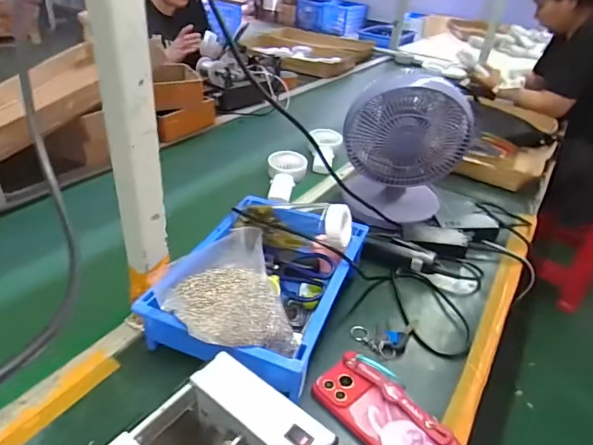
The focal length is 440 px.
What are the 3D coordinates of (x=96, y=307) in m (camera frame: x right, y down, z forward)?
(-0.335, 0.142, 0.733)

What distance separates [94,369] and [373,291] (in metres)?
0.407

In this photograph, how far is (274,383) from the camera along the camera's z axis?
50.3 cm

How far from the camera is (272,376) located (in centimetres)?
50.5

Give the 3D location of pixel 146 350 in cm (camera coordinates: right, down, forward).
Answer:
(-19.4, 16.5, 56.5)

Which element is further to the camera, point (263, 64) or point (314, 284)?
point (263, 64)

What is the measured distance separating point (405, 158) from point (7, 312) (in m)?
0.706

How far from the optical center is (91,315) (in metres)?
0.728

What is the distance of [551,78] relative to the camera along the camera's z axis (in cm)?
152.0

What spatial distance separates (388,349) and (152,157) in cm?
38.9

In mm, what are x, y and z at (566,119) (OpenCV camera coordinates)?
(859, -327, 1417)

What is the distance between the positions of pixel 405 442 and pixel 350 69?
5.129ft

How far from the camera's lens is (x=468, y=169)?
40.52 inches

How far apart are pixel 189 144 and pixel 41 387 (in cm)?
72.3

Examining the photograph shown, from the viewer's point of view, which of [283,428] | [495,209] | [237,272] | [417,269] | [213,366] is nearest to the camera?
[283,428]

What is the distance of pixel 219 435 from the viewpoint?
38.6 centimetres

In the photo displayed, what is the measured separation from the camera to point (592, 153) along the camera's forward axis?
1379 millimetres

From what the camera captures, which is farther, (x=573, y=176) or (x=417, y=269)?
(x=573, y=176)

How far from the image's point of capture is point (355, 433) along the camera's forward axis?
48.5 centimetres

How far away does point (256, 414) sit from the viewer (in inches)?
13.63

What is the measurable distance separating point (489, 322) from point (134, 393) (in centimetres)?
50.2

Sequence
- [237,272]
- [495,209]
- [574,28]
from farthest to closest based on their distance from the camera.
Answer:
[574,28] > [495,209] > [237,272]
